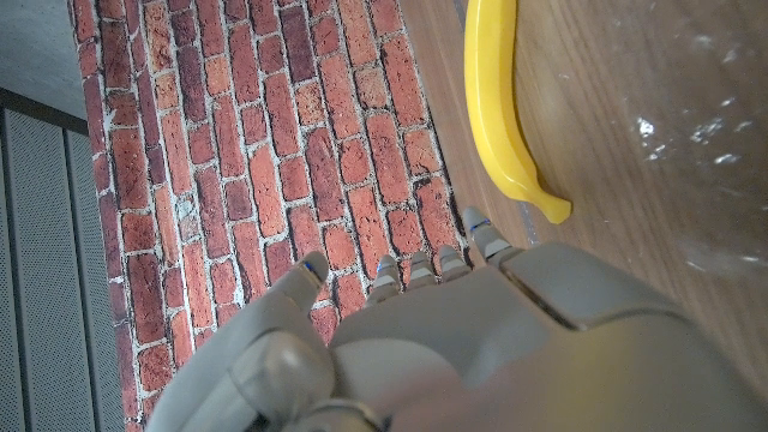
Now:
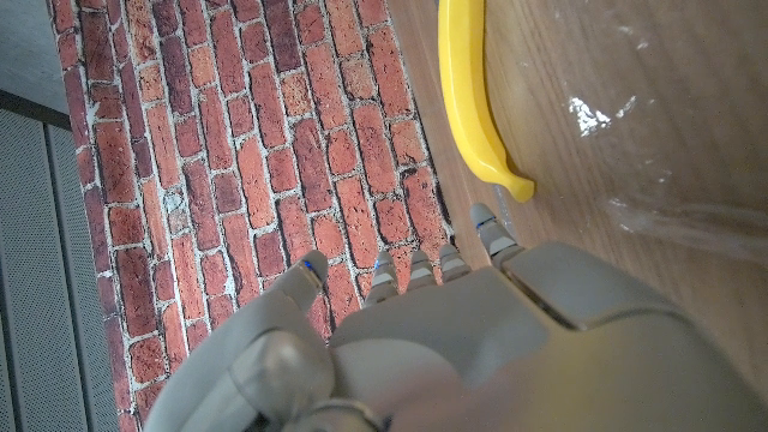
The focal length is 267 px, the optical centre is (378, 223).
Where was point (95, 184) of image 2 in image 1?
[109, 190]
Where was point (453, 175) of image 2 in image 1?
[469, 186]
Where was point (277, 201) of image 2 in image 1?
[288, 209]
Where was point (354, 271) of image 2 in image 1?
[366, 282]
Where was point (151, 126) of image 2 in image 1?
[165, 133]
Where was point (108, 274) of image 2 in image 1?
[119, 280]
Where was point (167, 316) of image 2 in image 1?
[176, 323]
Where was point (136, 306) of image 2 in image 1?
[145, 313]
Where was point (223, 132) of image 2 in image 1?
[236, 140]
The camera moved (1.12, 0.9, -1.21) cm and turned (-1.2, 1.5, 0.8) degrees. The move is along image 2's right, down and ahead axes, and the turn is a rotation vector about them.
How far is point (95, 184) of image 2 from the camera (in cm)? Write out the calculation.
Match in image 1: (109, 190)
Lens distortion: small
Corrected for the turn = (109, 190) rotated by (1.2, -1.5, -0.8) degrees = (93, 187)
Shift in y = 187 - 184 = 3 px, too small to triangulate
Depth ~ 62.5 cm
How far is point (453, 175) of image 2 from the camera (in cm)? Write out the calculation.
Match in image 1: (469, 186)
Lens distortion: small
Corrected for the turn = (469, 186) rotated by (1.2, -1.5, -0.8) degrees = (461, 179)
Shift in x = 461 - 453 = 8 px, too small to triangulate
Depth ~ 42.3 cm
